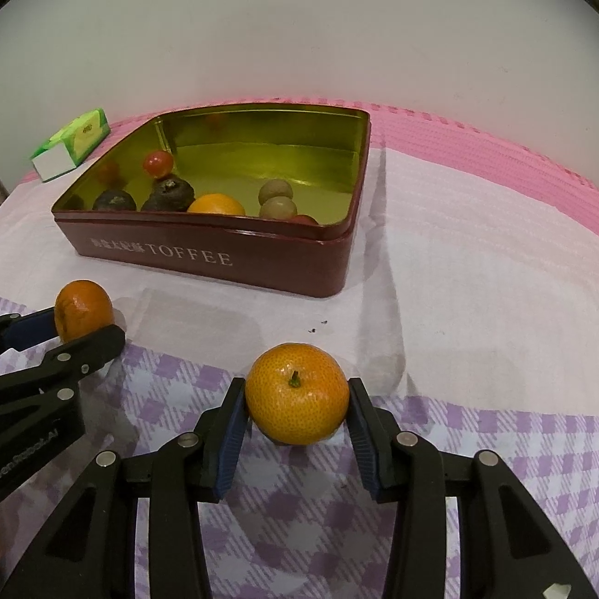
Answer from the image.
What does the brighter stemmed mandarin at column 296, row 399 measure across? No need to be exact.

My estimate is 4 cm.

What's the depth to the brighter stemmed mandarin at column 296, row 399? No need to be exact.

Roughly 10 cm from the viewpoint.

